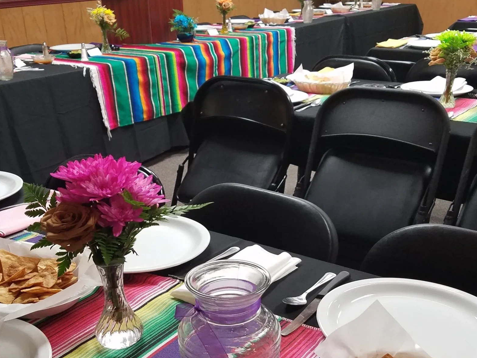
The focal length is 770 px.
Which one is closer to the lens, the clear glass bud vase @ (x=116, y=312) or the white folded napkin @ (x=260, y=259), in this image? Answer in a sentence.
Weighing the clear glass bud vase @ (x=116, y=312) against the white folded napkin @ (x=260, y=259) for camera distance, the nearer is the clear glass bud vase.
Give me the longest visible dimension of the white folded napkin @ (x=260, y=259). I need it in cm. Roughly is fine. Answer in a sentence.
The estimated length of the white folded napkin @ (x=260, y=259) is 21cm.
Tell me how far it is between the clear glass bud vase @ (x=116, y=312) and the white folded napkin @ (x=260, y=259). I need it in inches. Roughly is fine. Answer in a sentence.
Between the clear glass bud vase @ (x=116, y=312) and the white folded napkin @ (x=260, y=259), the distance is 11in.
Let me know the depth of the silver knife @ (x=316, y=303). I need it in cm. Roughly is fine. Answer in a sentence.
The distance between the lens and the silver knife @ (x=316, y=303) is 111cm.
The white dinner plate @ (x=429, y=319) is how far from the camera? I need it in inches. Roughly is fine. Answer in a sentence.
The distance from the camera to the white dinner plate @ (x=429, y=319) is 43in.
